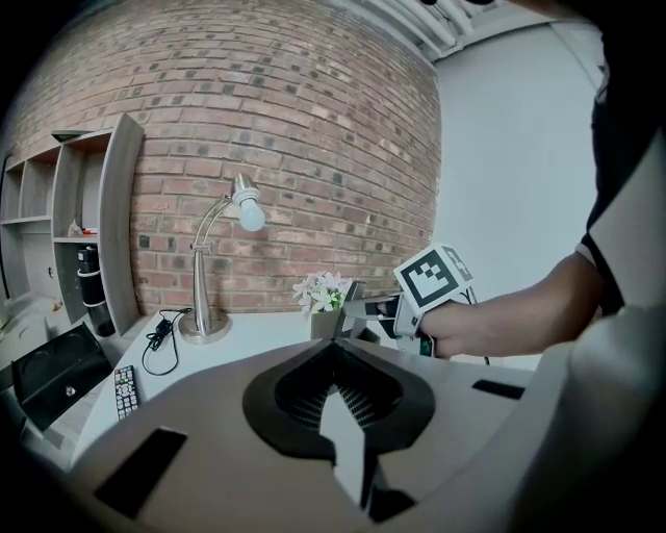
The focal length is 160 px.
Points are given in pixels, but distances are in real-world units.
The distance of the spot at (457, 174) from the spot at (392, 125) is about forty-nine centimetres.
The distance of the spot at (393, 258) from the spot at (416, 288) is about sixty-four centimetres.
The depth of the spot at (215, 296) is forty-five centimetres.
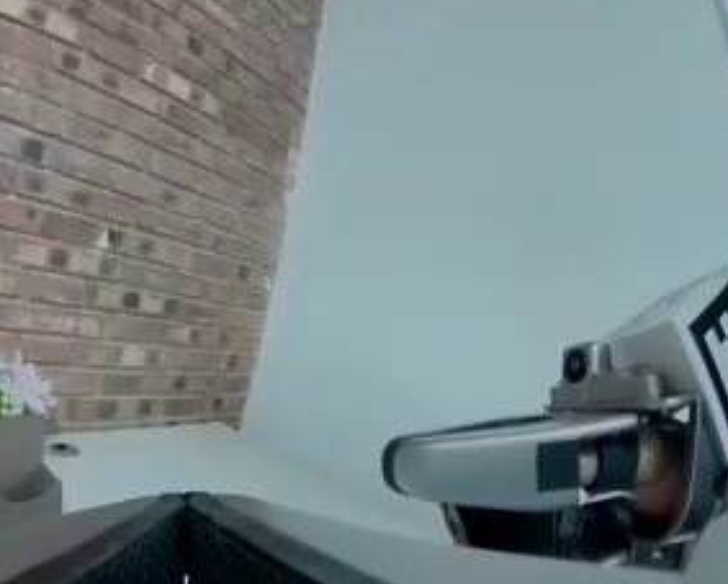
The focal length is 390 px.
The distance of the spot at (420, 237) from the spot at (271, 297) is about forty-two centimetres.
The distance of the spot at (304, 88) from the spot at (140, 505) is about one hundred twenty-one centimetres.
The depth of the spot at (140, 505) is eight centimetres.
